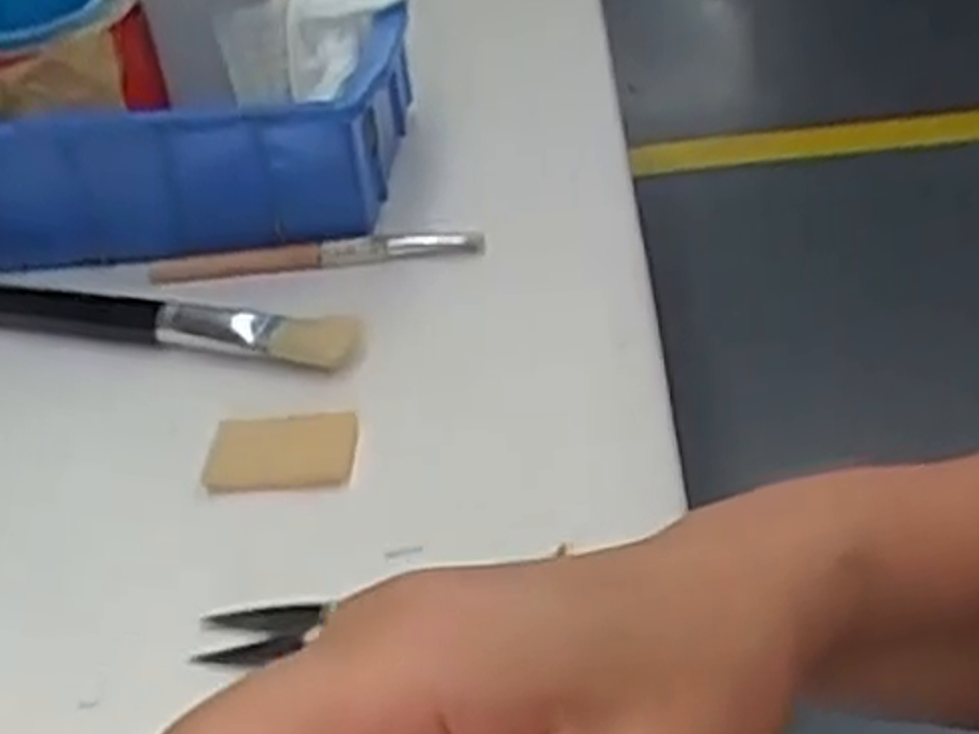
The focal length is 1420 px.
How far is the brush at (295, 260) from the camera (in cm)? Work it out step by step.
Edge pixels: (148, 273), (485, 239)
True span parallel to the image plane ≈ 12.8 cm
Span in pixels = √((485 - 148)² + (273 - 239)²) = 339 px
Distance = focal length × true span / span in pixels = 1420 × 12.8 / 339 = 53.6 cm
